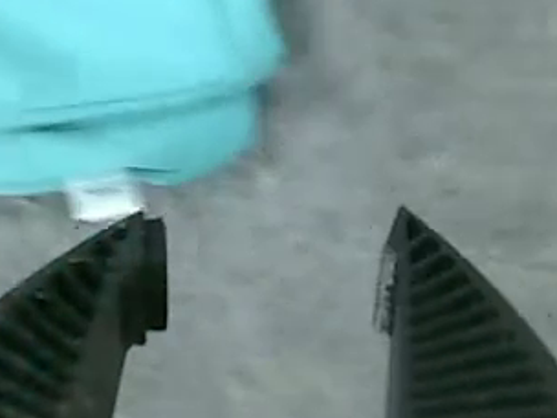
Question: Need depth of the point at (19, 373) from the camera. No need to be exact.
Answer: 10 cm.

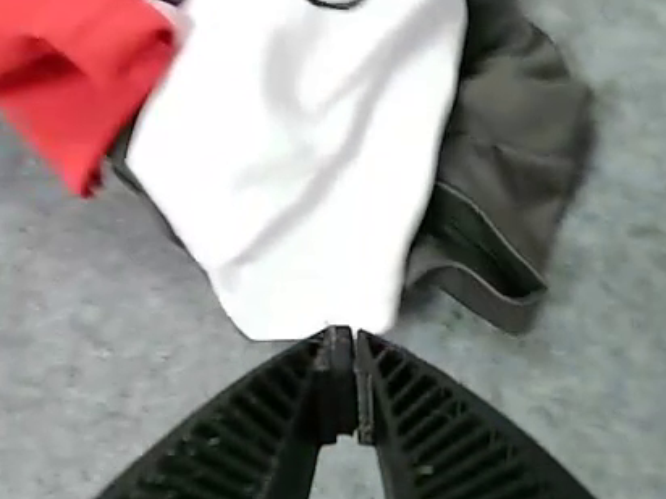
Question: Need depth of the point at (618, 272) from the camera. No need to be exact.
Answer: 25 cm.

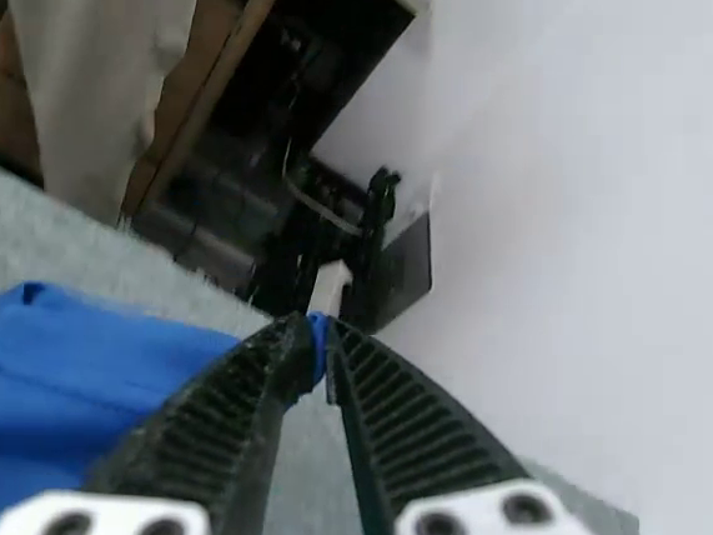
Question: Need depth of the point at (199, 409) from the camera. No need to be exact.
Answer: 10 cm.

